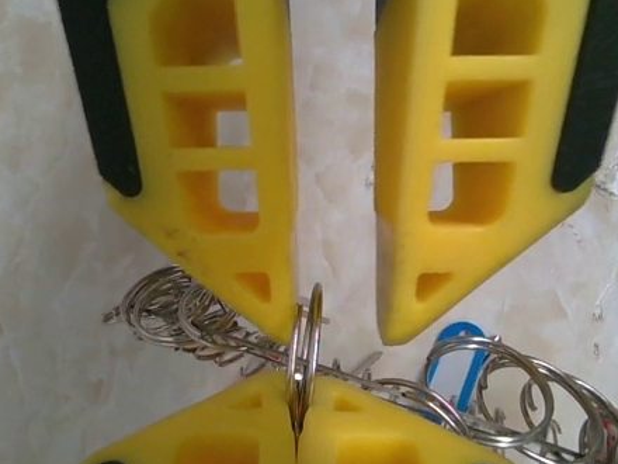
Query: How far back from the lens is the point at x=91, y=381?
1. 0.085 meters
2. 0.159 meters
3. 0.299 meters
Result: 3. 0.299 meters
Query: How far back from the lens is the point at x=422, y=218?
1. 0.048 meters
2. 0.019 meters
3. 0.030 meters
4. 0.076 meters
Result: 4. 0.076 meters
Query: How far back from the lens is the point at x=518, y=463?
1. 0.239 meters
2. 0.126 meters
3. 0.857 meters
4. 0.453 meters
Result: 1. 0.239 meters
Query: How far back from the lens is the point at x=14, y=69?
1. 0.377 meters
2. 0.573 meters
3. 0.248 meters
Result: 1. 0.377 meters
